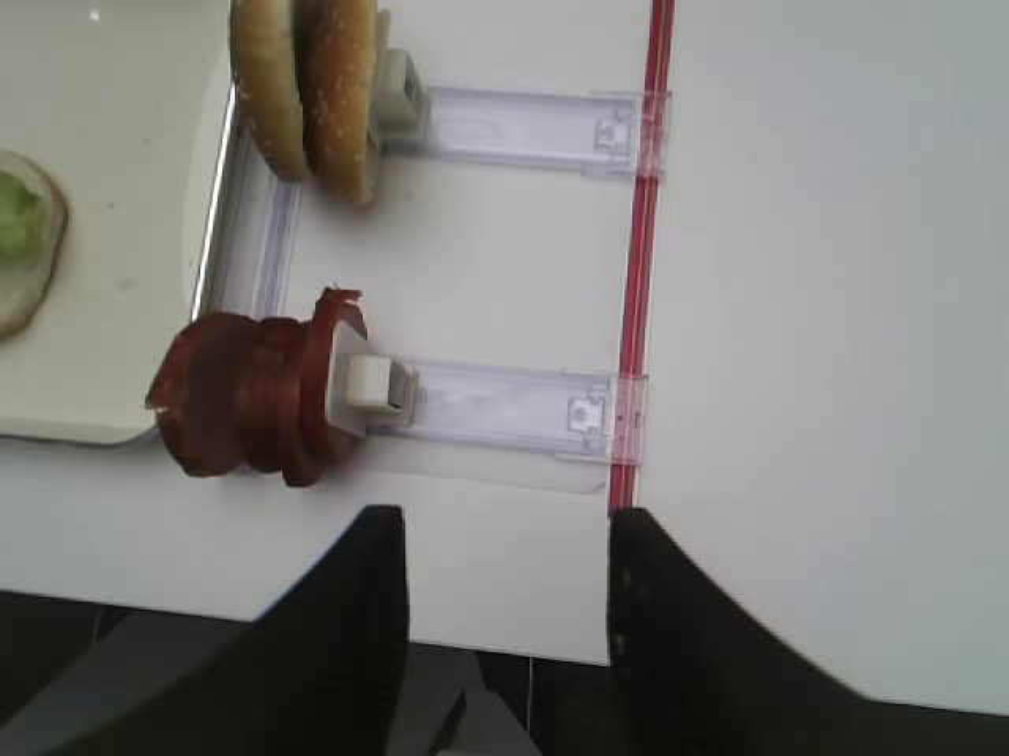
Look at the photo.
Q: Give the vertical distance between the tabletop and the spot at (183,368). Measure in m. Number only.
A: 0.061
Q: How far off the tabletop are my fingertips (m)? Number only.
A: 0.203
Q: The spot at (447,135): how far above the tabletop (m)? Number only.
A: 0.000
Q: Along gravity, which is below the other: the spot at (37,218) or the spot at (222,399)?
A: spot at (37,218)
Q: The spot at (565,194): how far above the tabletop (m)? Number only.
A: 0.000
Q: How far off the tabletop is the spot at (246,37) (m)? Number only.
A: 0.092
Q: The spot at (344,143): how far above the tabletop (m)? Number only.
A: 0.067
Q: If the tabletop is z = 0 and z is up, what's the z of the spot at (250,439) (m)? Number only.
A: 0.050
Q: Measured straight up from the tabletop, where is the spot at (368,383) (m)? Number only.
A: 0.043
